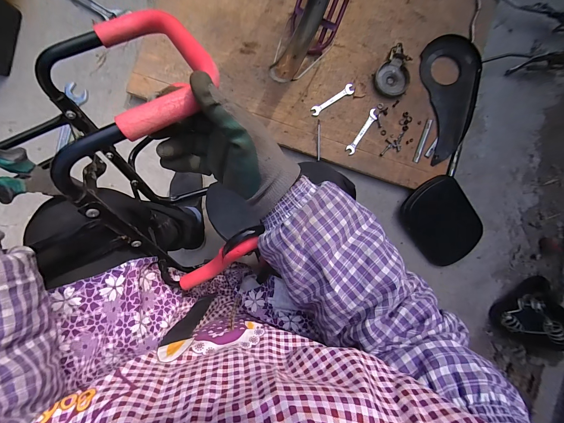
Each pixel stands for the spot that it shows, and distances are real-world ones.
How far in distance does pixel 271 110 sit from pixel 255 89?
78 mm

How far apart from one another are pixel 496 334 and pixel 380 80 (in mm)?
958

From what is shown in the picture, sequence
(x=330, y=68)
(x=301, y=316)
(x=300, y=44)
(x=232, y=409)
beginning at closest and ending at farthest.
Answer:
(x=232, y=409)
(x=301, y=316)
(x=300, y=44)
(x=330, y=68)

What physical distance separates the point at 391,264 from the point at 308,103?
64.7 centimetres

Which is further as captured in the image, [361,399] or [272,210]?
[272,210]

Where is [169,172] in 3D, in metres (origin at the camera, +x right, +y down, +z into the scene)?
(-0.355, -0.121, 0.802)

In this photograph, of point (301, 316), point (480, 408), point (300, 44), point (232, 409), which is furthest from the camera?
point (300, 44)

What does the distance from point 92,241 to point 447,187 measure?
34.90 inches

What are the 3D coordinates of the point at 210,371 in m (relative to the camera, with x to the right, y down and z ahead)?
(-0.053, 0.118, 0.187)

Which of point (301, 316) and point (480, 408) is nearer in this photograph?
point (480, 408)

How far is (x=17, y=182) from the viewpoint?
26.4 cm

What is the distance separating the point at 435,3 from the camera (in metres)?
0.799

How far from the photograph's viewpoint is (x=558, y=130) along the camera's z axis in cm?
86.1

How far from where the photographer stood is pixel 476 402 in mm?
194

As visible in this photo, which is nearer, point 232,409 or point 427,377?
point 232,409

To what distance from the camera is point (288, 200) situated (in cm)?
26.9

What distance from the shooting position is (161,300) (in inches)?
14.14

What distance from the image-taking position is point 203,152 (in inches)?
11.85

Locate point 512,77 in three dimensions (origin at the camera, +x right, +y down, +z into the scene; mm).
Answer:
(754, -440, 835)

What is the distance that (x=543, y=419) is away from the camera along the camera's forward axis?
33.72 inches

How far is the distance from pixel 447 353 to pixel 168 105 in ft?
1.066

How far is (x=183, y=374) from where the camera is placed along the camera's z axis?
7.41 inches

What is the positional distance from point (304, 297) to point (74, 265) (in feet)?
0.918
